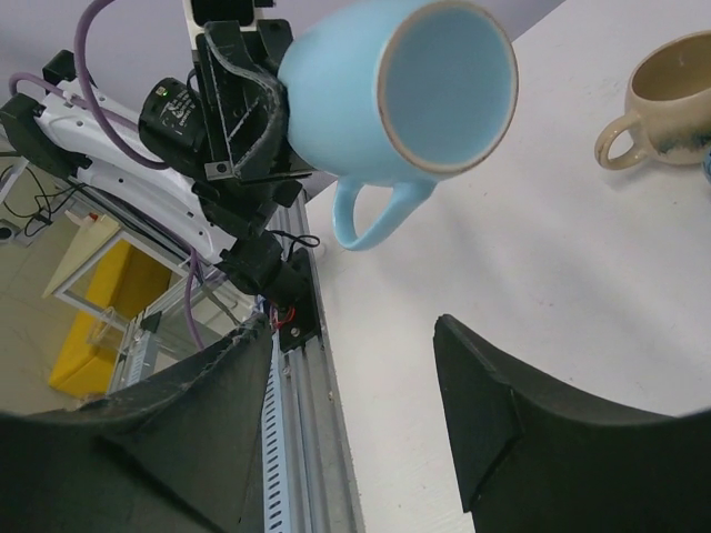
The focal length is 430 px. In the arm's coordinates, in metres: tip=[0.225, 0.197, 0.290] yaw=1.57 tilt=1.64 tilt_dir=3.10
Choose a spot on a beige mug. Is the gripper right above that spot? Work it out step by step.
Beige mug: pixel (664, 119)
Where the gripper would land: (577, 508)
Offset right in the image ~ 0.181 m
Offset up in the image ~ 0.253 m
Image right, in the arm's axes = (cos(yaw), sin(yaw)) = (cos(1.57), sin(1.57)) = (0.001, 1.000)
Image up, in the arm's axes = (-sin(yaw), cos(yaw)) = (-1.000, 0.001)
Move = offset right * image right + offset up * image up = 0.181 * (0.001, 1.000) + 0.253 * (-1.000, 0.001) = (-0.253, 0.181) m
New position = tip + move = (0.225, 0.197) + (-0.253, 0.181) = (-0.028, 0.378) m
Distance to move = sqrt((-0.253)**2 + 0.181**2) = 0.311 m
Lined up (within 0.02 m)? 0.311 >= 0.02, so no
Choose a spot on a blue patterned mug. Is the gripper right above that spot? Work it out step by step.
Blue patterned mug: pixel (403, 86)
Where the gripper would land: (577, 508)
Offset right in the image ~ 0.048 m, after correcting for the viewing angle (in raw pixels, the point is left of the landing spot)
Offset up in the image ~ 0.054 m
Image right, in the arm's axes = (cos(yaw), sin(yaw)) = (cos(1.57), sin(1.57)) = (0.001, 1.000)
Image up, in the arm's axes = (-sin(yaw), cos(yaw)) = (-1.000, 0.001)
Move = offset right * image right + offset up * image up = 0.048 * (0.001, 1.000) + 0.054 * (-1.000, 0.001) = (-0.054, 0.048) m
New position = tip + move = (0.225, 0.197) + (-0.054, 0.048) = (0.171, 0.245) m
Distance to move = sqrt((-0.054)**2 + 0.048**2) = 0.072 m
Lined up (within 0.02 m)? 0.072 >= 0.02, so no
